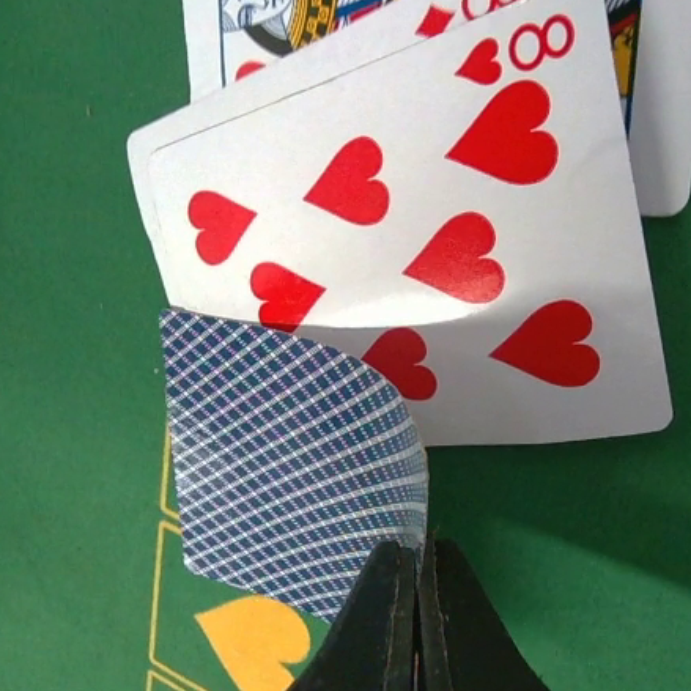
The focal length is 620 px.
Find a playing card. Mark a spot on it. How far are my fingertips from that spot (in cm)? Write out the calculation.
Where the fingertips would meet: at (416, 574), depth ≈ 9.6 cm
Playing card: at (482, 230), depth ≈ 9.1 cm
Ahead = object depth − fingertip depth = 9.1 − 9.6 = -0.5 cm
Right of the fingertips ≈ 1.0 cm
Down from the fingertips ≈ -5.3 cm
Distance = √(ahead² + right² + down²) = √((-0.5)² + 1.0² + (-5.3)²) = 5.4 cm
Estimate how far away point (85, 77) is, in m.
0.119
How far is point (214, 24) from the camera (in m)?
0.104
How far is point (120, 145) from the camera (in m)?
0.120
